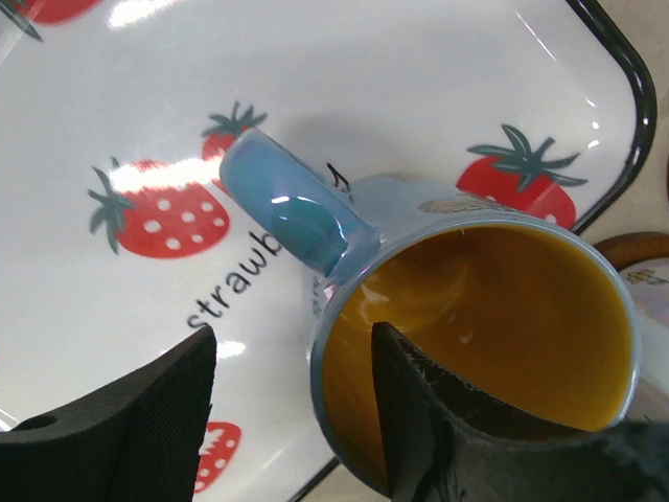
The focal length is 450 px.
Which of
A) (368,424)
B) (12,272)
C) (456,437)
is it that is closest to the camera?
(456,437)

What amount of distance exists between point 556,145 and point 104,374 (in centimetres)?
25.1

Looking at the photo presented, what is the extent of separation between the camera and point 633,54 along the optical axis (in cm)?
20.9

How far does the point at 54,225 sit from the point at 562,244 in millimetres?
208

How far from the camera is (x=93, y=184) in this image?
201 millimetres

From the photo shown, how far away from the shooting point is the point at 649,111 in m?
0.217

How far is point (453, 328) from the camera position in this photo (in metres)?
0.192

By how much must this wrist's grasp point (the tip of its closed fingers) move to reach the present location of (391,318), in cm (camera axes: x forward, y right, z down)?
(5.6, 3.8, 0.4)

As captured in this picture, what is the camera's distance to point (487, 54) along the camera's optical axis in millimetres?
203

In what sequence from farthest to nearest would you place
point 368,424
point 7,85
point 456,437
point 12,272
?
point 12,272 > point 7,85 > point 368,424 > point 456,437

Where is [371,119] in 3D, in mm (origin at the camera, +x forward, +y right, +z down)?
(206, 17, -60)

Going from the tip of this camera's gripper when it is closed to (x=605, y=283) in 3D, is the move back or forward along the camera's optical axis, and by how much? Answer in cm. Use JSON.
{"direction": "back", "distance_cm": 2.7}

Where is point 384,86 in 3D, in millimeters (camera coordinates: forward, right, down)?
(202, 22, -74)

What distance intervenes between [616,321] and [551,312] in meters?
0.023

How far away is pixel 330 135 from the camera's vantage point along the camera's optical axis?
20.6cm

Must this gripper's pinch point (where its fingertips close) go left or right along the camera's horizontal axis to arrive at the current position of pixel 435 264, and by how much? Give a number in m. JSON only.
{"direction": "right", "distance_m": 0.057}

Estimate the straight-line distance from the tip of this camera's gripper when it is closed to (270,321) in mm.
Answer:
81

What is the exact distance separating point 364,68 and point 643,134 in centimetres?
13.9

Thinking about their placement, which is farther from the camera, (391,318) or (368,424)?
(391,318)

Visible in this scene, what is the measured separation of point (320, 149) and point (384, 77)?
0.042 m

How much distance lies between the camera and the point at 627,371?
0.124 m

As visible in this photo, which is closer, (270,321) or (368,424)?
(368,424)

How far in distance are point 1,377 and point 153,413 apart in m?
0.193

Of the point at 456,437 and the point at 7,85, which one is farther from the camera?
the point at 7,85

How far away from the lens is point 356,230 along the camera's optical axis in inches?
5.39

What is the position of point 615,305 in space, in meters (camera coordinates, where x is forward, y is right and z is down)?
(0.122, 0.075, 0.015)

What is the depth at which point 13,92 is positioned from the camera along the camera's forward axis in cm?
18.8
